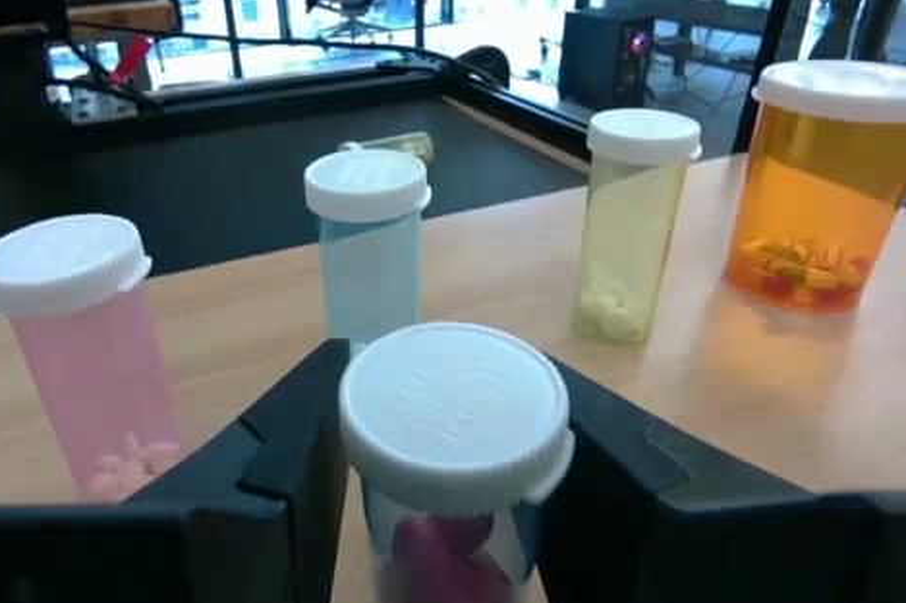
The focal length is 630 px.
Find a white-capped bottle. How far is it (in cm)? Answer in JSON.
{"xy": [453, 428], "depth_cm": 7.5}
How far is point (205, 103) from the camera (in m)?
0.528
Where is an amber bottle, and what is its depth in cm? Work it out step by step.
Pixel: (831, 182)
Edge pixels: (818, 311), (859, 62)
Size in pixels = √((859 − 818)² + (311 − 62)²) = 252 px
Real size ≈ 7.4 cm
Depth = focal length × real size ÷ size in pixels = 630 × 7.4 ÷ 252 = 18.5 cm
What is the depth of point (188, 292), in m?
0.220
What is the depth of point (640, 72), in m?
2.923
